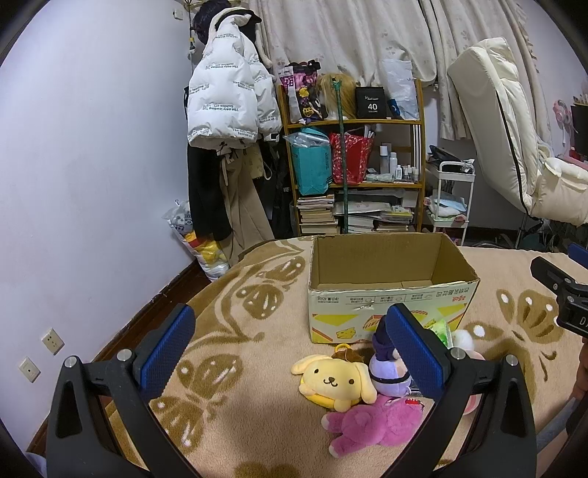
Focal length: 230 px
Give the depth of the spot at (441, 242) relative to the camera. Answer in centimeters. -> In camera coordinates, the spot at (441, 242) has a depth of 35.5cm.
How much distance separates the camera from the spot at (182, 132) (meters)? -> The spot at (182, 132) appears at a camera distance of 1.094m.
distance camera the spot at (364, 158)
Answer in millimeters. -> The spot at (364, 158) has a depth from the camera of 1024mm.
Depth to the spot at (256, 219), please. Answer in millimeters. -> The camera sees the spot at (256, 219) at a depth of 1184mm.
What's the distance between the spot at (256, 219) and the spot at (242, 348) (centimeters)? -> distance from the spot at (256, 219) to the spot at (242, 348) is roughly 90.1cm
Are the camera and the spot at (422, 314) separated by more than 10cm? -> Yes
